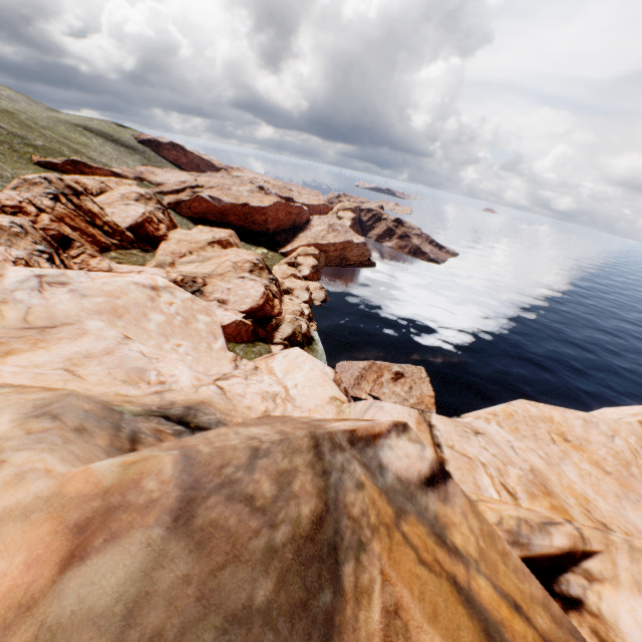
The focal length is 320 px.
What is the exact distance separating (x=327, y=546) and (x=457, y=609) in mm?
1467

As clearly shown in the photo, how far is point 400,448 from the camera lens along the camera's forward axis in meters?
4.86

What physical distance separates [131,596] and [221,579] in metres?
0.71

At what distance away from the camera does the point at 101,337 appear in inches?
422

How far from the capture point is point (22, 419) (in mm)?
4684

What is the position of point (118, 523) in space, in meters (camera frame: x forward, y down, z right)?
(3.15, 1.98, -1.98)

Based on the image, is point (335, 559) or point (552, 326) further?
point (552, 326)

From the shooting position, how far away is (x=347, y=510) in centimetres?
364

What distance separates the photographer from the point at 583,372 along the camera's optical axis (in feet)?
196

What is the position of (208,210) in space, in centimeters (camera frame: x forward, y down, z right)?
(7338, -2534, -2580)

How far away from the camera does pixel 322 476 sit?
386 centimetres

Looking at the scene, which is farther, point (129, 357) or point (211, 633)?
point (129, 357)

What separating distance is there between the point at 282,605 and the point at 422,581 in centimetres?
152

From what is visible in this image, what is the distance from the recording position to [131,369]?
10.1 meters

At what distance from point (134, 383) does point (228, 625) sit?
8.57 meters

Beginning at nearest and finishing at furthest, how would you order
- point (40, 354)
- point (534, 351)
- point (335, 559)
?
point (335, 559) → point (40, 354) → point (534, 351)

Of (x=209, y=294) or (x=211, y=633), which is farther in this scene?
(x=209, y=294)

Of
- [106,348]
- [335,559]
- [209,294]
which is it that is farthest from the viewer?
[209,294]

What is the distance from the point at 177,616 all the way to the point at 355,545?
67.3 inches

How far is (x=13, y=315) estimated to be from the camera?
32.0ft

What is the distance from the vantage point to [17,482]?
3459 mm

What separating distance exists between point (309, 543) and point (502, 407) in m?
13.7

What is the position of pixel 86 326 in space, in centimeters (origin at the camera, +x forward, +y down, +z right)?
(1085, 19, -792)
